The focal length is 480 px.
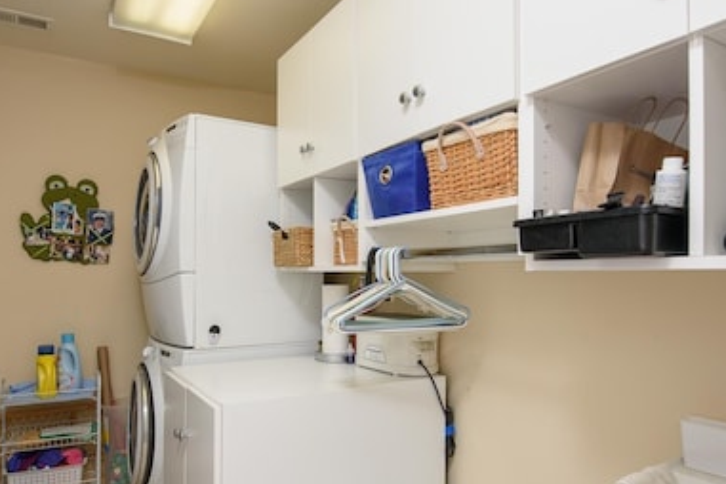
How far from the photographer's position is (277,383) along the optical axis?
5.42ft

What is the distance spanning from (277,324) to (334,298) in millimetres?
347

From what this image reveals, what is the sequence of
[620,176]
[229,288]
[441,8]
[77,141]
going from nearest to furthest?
1. [620,176]
2. [441,8]
3. [229,288]
4. [77,141]

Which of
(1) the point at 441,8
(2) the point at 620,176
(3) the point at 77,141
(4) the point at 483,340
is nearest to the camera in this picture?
(2) the point at 620,176

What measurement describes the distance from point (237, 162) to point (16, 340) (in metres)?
1.85

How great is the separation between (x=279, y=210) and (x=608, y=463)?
1.66 meters

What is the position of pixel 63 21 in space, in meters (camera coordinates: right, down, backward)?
(-1.63, -1.18, -2.57)

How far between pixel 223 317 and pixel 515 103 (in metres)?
1.55

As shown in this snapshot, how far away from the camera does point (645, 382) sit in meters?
1.30

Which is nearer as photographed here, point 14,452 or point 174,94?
point 14,452

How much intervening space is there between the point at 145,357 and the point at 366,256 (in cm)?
147

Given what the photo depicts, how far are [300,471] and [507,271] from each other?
3.11 feet

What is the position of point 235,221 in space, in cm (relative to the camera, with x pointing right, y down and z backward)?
(-61, -8, -223)

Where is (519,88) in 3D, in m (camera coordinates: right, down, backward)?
(0.33, -0.32, -1.12)

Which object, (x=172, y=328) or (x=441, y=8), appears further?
(x=172, y=328)

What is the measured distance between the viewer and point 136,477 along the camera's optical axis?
2.20 meters

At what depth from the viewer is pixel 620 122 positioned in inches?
45.5

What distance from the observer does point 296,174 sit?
2070 mm

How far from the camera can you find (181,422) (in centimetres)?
166

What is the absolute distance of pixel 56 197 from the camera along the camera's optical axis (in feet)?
9.43

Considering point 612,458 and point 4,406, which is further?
point 4,406

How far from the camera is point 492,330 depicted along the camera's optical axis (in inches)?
67.9

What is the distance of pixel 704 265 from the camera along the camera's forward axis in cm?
83
